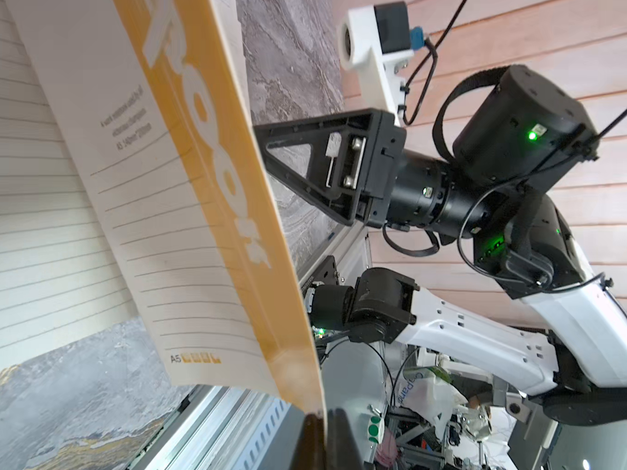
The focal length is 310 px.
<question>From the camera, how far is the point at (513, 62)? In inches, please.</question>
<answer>That's 20.1 inches.</answer>
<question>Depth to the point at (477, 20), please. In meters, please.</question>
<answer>Estimated at 0.511 meters.</answer>
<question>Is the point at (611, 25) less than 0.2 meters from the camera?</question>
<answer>no</answer>
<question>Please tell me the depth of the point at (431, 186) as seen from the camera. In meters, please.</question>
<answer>0.231 meters or so.</answer>
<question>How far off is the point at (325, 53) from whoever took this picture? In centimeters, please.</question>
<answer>Its depth is about 52.8 centimeters.</answer>
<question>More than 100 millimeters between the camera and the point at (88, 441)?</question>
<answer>yes</answer>
